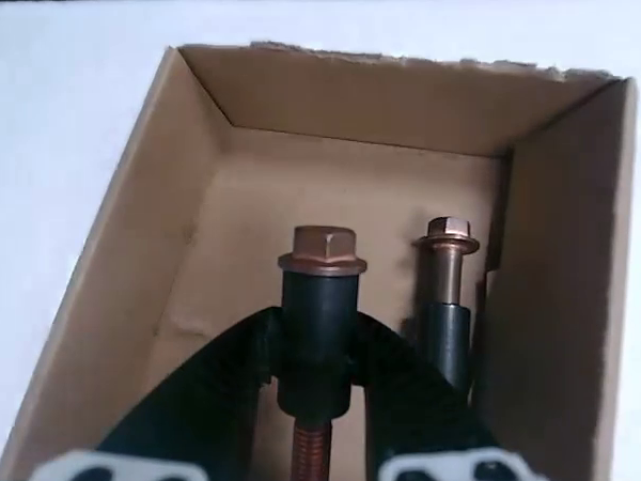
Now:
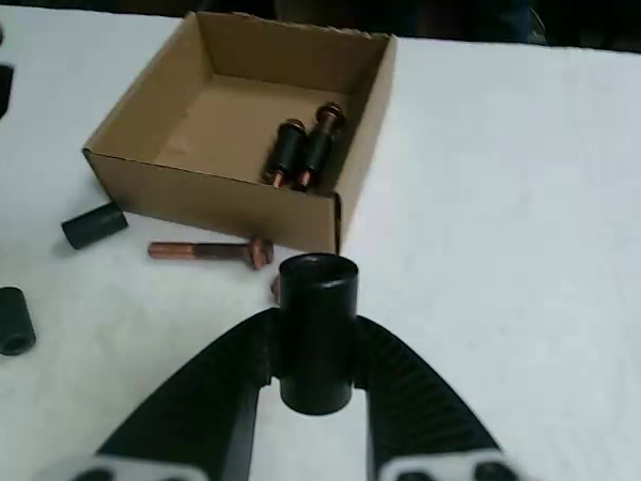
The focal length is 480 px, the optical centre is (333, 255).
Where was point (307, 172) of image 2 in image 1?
hidden
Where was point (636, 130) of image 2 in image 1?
out of view
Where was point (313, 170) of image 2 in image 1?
hidden
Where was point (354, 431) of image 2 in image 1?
out of view
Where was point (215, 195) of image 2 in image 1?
out of view
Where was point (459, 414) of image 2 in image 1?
on the gripper
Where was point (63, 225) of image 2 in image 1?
out of view
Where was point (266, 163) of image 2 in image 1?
hidden
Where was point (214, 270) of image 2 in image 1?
out of view
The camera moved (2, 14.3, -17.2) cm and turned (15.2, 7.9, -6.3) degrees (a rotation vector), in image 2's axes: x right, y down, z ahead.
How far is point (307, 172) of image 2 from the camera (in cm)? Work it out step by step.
In image 1: hidden, so can't triangulate
Depth by eye ≈ 31.0 cm
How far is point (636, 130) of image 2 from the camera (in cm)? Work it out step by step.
In image 1: out of view, so can't triangulate
Depth by eye ≈ 34.1 cm
